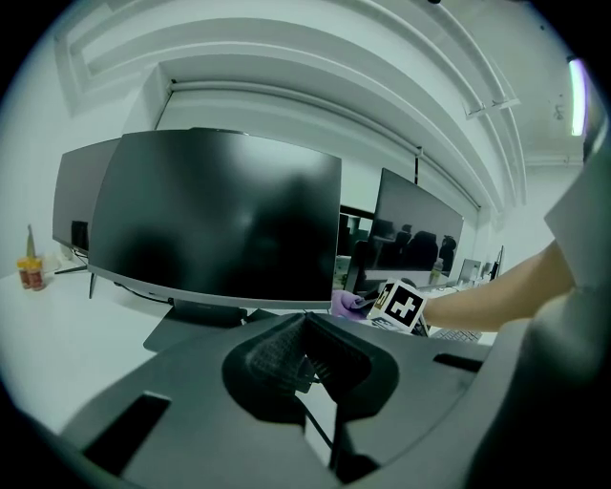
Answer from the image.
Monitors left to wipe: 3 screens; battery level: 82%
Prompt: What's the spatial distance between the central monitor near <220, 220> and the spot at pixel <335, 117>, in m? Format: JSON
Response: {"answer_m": 0.943}

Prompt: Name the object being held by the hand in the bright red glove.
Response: The glove on the hand is purple, not bright red, and it is by a white block with a black-and-white marker.

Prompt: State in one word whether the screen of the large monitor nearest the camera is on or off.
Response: Off

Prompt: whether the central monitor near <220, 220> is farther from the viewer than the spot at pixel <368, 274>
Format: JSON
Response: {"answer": false}

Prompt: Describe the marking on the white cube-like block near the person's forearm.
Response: It has a black square with a white blocky pattern inside, like a printed tag.

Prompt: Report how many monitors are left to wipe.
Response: There are 3 screens left to wipe.

